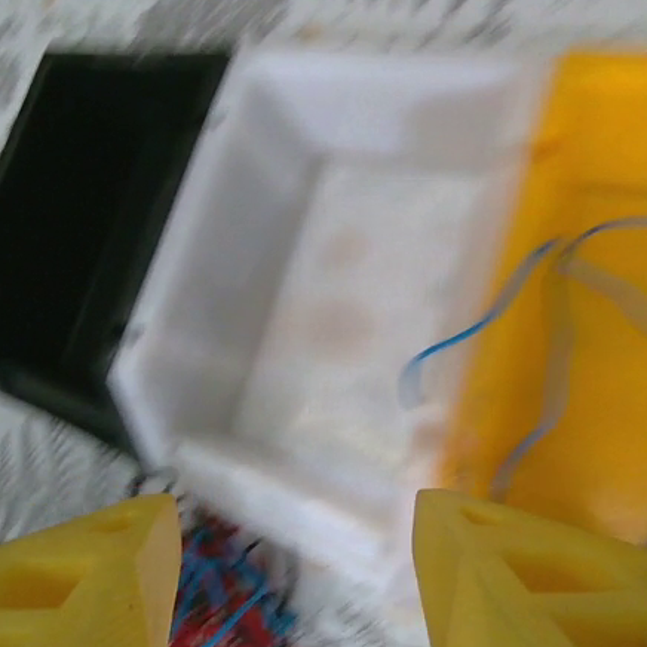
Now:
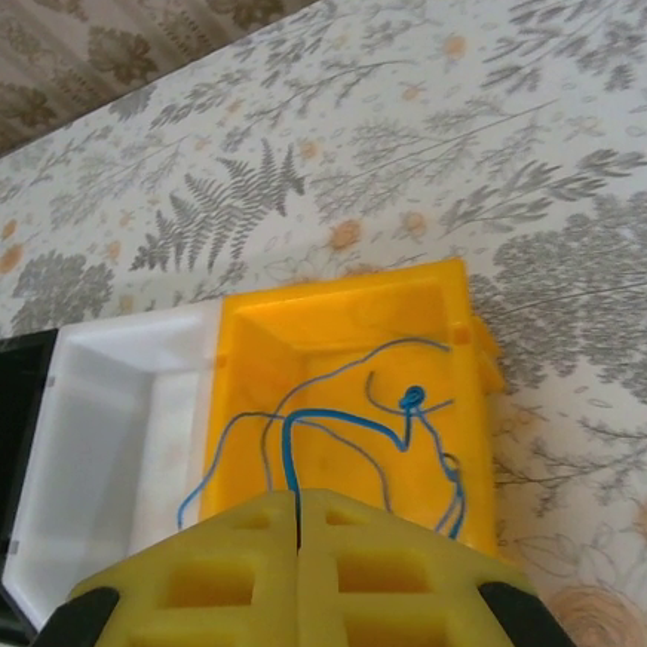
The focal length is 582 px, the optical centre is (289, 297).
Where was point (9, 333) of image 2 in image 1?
[127, 39]
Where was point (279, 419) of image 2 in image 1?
[557, 259]
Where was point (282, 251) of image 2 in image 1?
[580, 21]
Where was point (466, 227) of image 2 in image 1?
out of view
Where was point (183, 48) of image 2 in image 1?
out of view
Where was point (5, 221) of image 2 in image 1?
out of view
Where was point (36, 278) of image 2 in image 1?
out of view
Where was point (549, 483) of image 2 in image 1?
out of view
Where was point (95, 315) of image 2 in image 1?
[256, 42]
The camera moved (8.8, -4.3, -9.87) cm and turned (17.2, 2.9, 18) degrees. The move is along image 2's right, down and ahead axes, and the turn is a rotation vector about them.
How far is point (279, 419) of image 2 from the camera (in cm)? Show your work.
In image 1: (557, 259)
Lens distortion: small
Corrected for the turn = (557, 259) rotated by (-17.2, -2.9, -18) degrees = (526, 356)
Shift in x = 526 - 279 = 247 px
Pixels from centre = 526 - 289 = 237 px
Depth = (focal length * move right - pixels from centre * move ahead) / shift = (582 * 8.8 - 237 * (-9.87)) / 247 = (5121.6 - (-2339.19)) / 247 = 7460.79 / 247 = 30.2 cm
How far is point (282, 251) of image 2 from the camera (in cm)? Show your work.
In image 1: (580, 21)
Lens distortion: small
Corrected for the turn = (580, 21) rotated by (-17.2, -2.9, -18) degrees = (455, 154)
Shift in x = 455 - 282 = 173 px
Pixels from centre = 455 - 289 = 166 px
Depth = (focal length * move right - pixels from centre * move ahead) / shift = (582 * 8.8 - 166 * (-9.87)) / 173 = (5121.6 - (-1638.42)) / 173 = 6760.02 / 173 = 39.1 cm
